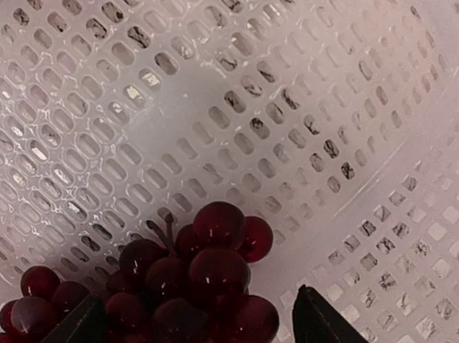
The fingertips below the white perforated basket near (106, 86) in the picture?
yes

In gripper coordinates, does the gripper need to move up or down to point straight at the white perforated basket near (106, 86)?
up

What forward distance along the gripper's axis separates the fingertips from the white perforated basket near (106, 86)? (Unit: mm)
65

